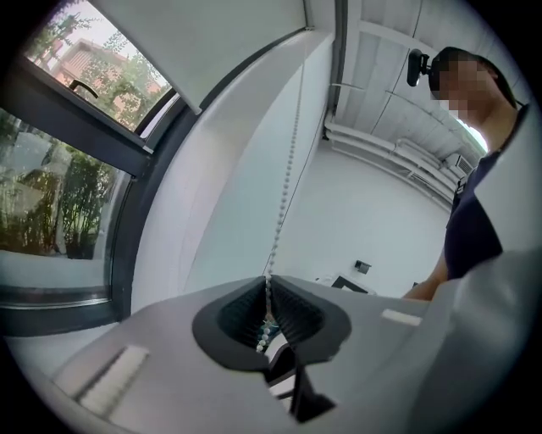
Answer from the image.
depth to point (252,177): 308 mm
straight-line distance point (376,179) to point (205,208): 2323 mm
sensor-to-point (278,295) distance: 90 mm
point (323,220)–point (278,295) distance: 1701 mm
